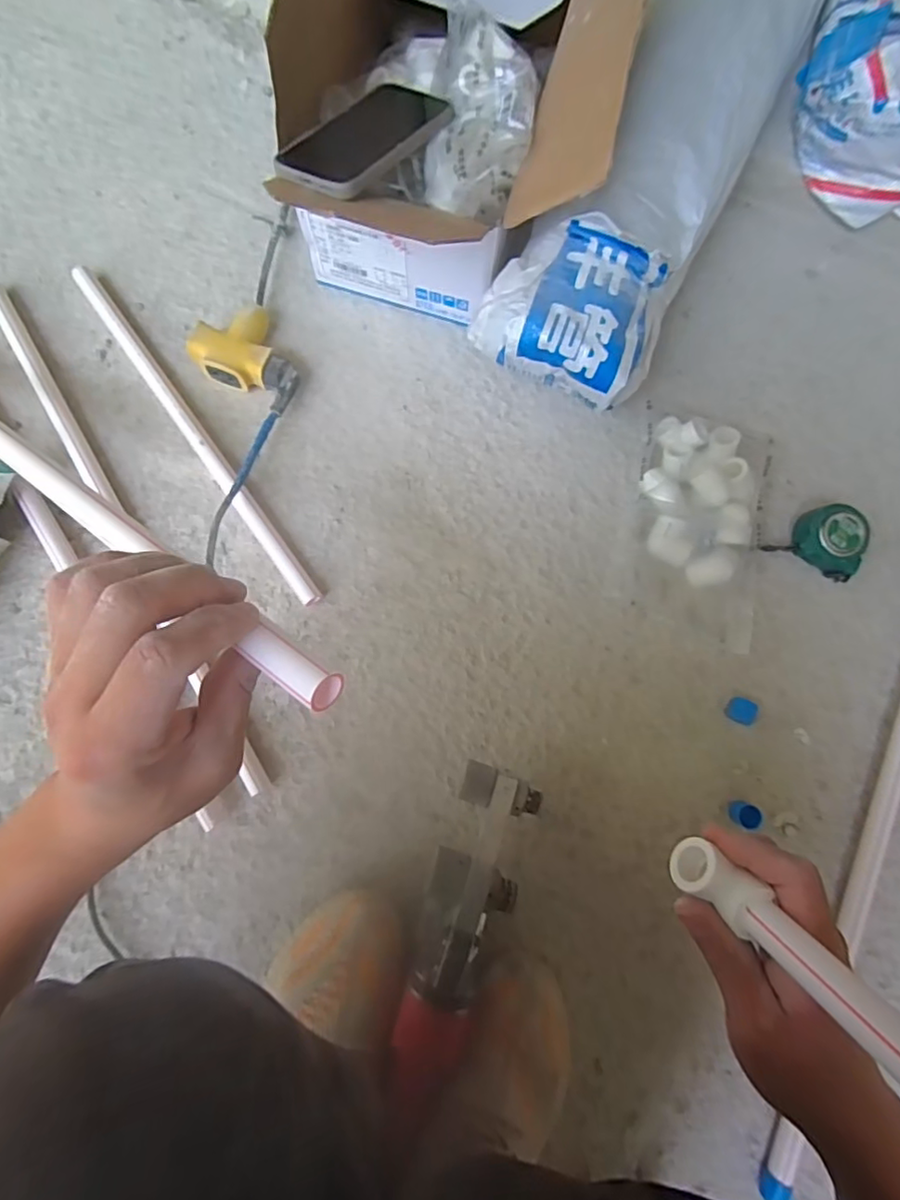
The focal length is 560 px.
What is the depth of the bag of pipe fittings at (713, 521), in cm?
57.2
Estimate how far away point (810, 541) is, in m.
0.550
